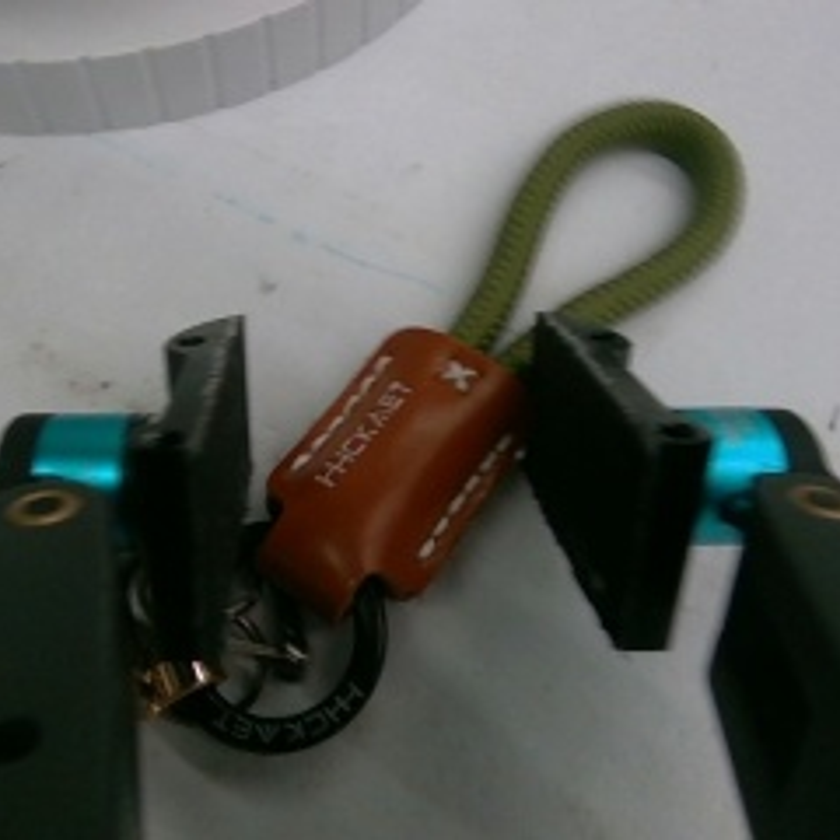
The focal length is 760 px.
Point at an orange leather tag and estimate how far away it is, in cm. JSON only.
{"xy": [383, 481], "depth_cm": 9.5}
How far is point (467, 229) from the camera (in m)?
0.124
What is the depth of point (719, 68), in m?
0.139
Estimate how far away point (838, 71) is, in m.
0.139
